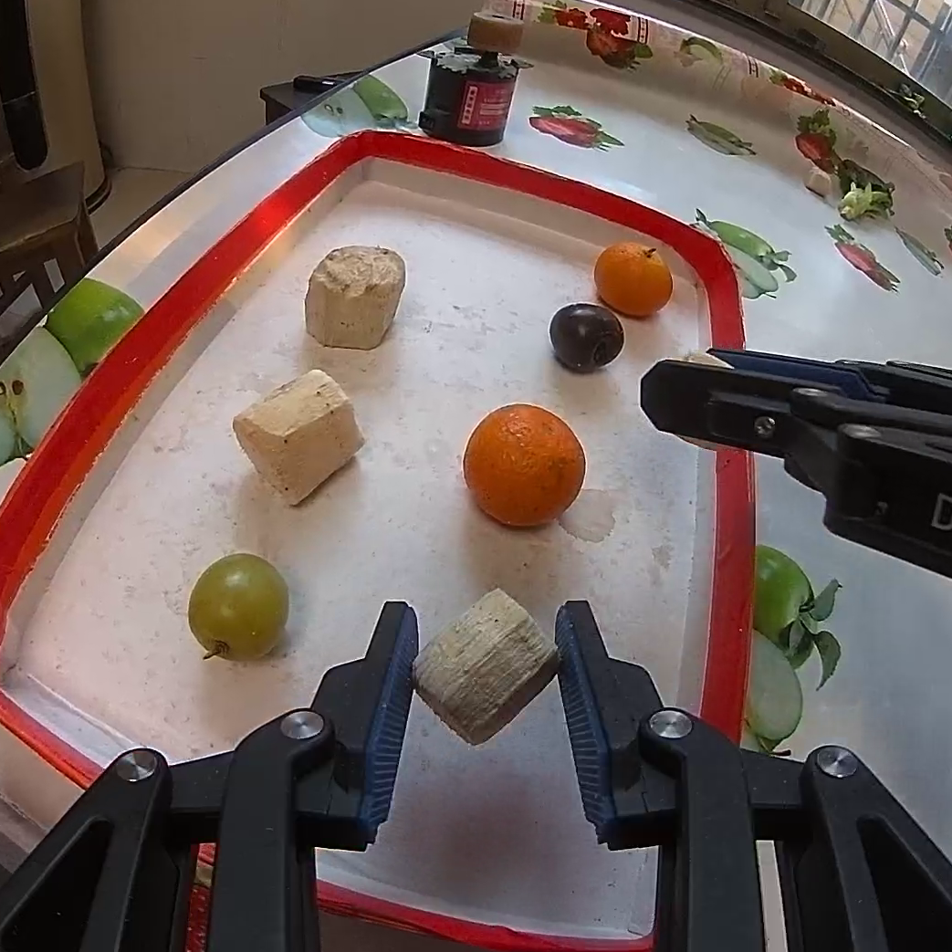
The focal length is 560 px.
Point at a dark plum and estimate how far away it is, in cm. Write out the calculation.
Location: (586, 338)
Opposite edges: (580, 302), (594, 371)
Size in the image = √((594 - 580)² + (371 - 302)²) = 70 px
Real size ≈ 2.7 cm
Depth = focal length × real size / size in the image = 560 × 2.7 / 70 = 21.6 cm
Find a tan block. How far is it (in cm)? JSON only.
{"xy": [487, 664], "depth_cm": 10.6}
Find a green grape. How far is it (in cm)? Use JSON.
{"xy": [236, 605], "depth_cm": 12.3}
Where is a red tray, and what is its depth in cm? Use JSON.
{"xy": [57, 459], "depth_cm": 13.2}
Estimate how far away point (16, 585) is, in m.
0.119
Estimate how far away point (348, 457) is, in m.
0.172
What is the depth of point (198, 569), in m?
0.148
